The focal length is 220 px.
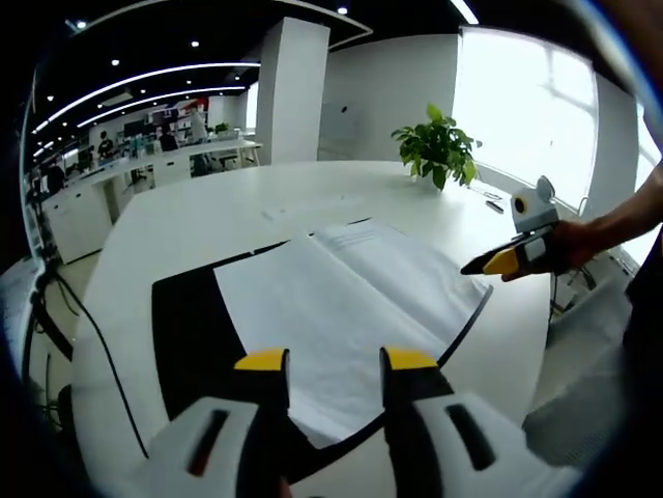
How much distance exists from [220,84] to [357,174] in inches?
275.22

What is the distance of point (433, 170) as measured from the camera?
0.769m

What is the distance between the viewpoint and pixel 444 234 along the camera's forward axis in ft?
1.595

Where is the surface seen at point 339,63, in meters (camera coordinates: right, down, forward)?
(0.083, -3.139, 2.723)

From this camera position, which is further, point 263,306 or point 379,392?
point 263,306

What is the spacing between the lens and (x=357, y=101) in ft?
9.017

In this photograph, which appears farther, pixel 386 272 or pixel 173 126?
pixel 173 126

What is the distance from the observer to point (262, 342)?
21.3 cm

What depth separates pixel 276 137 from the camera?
8.093 feet

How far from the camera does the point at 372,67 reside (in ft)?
7.770

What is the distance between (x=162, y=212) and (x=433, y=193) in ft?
3.198

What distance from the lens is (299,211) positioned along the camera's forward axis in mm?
522

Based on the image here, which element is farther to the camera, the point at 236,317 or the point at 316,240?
the point at 316,240

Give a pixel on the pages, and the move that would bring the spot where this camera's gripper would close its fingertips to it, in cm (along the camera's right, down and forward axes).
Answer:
[332, 301], offset (-0.7, 0.8, 15.8)

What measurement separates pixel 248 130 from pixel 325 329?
6750 mm

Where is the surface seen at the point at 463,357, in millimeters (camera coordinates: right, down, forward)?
(156, 131, 207)

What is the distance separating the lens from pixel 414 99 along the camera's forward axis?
7.035ft

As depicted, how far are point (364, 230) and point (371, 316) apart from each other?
225mm

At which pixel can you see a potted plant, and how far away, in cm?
[435,150], 74.6 cm
